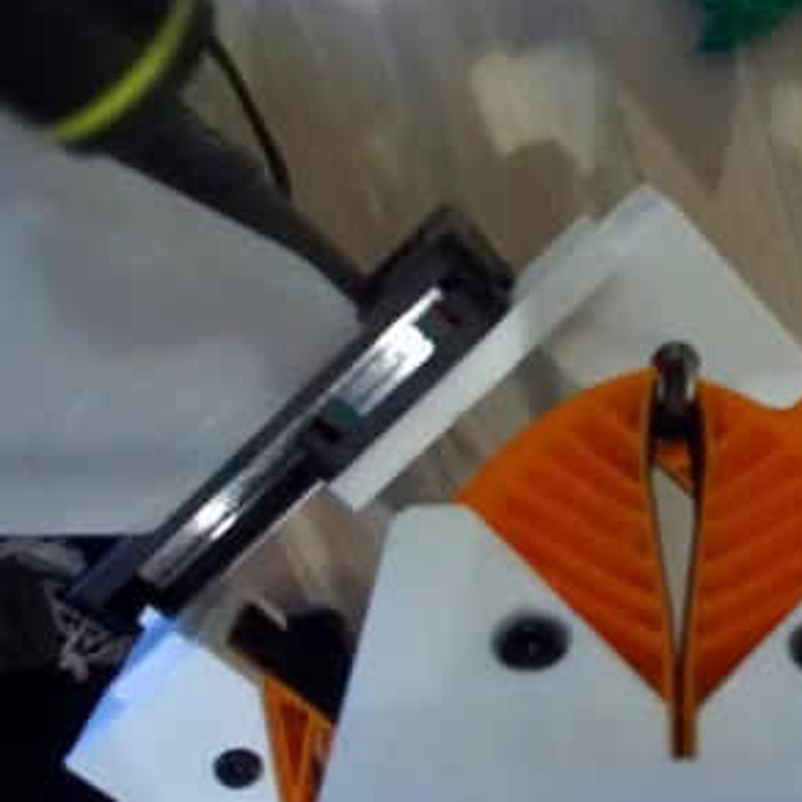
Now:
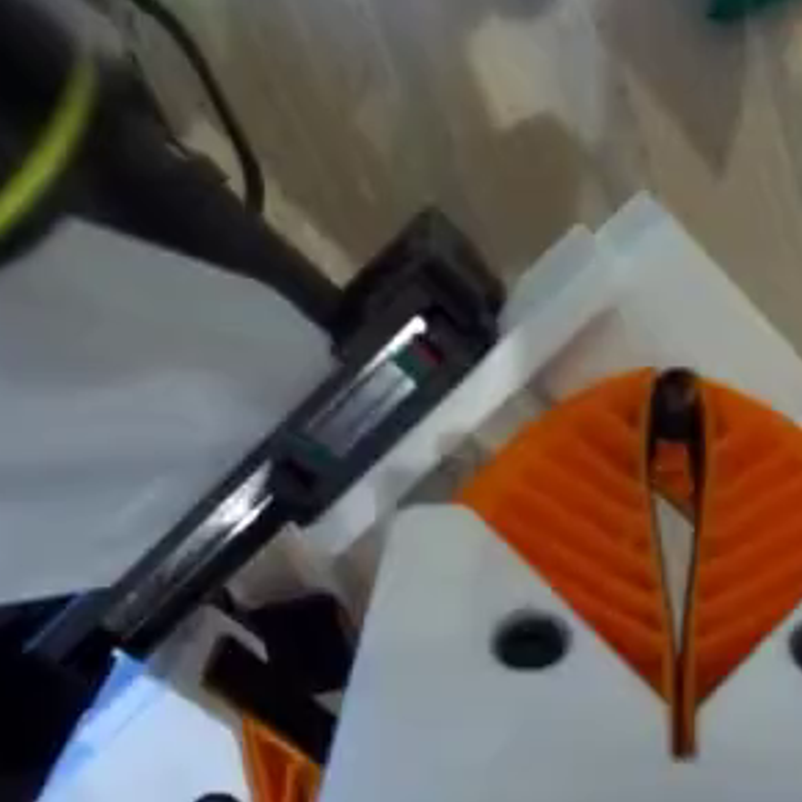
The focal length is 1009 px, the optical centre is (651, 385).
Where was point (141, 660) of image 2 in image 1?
[172, 617]
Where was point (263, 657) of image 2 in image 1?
[282, 625]
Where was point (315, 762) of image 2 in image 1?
[329, 728]
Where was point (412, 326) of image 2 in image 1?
[430, 295]
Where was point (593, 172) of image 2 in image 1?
[591, 193]
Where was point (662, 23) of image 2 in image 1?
[656, 55]
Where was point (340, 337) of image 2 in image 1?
[364, 306]
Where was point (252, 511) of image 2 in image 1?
[283, 465]
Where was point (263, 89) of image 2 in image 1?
[282, 117]
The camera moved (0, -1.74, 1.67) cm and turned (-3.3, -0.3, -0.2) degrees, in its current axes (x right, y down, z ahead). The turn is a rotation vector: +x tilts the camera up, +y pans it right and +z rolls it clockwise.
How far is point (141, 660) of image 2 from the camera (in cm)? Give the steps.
Same point in image 1: (172, 617)
Lens distortion: small
Without the rotation = (172, 617) rotated by (3.3, 0.3, 0.2) degrees = (183, 554)
Disparity in y = 554 − 660 = -106 px
Pixels from centre = 554 − 385 = 169 px
Depth = (focal length × move down − pixels from centre × move ahead) ÷ disparity = (1009 × (-1.74) − 169 × 1.67) ÷ (-106) = (-1755.66 − 282.23) ÷ (-106) = -2037.89 ÷ (-106) = 19.2 cm
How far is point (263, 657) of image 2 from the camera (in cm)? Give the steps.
Same point in image 1: (282, 625)
Lens distortion: small
Without the rotation = (282, 625) rotated by (3.3, 0.3, 0.2) degrees = (292, 563)
Disparity in y = 563 − 657 = -94 px
Pixels from centre = 563 − 385 = 178 px
Depth = (focal length × move down − pixels from centre × move ahead) ÷ disparity = (1009 × (-1.74) − 178 × 1.67) ÷ (-94) = (-1755.66 − 297.26) ÷ (-94) = -2052.92 ÷ (-94) = 21.8 cm
